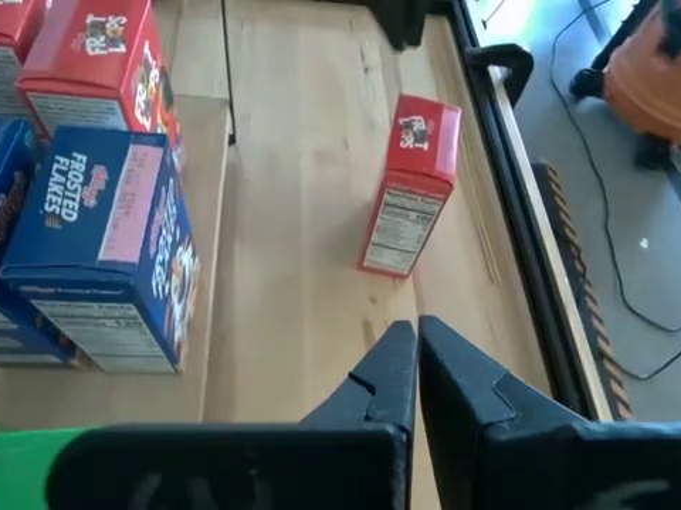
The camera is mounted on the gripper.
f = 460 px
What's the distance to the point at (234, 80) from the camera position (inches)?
18.2 in
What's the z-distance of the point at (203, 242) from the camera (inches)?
12.3 in
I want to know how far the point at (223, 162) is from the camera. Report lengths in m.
0.350 m
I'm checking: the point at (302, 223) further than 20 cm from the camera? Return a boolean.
True
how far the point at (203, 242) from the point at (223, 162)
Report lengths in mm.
72 mm
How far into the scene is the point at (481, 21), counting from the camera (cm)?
55.6 cm
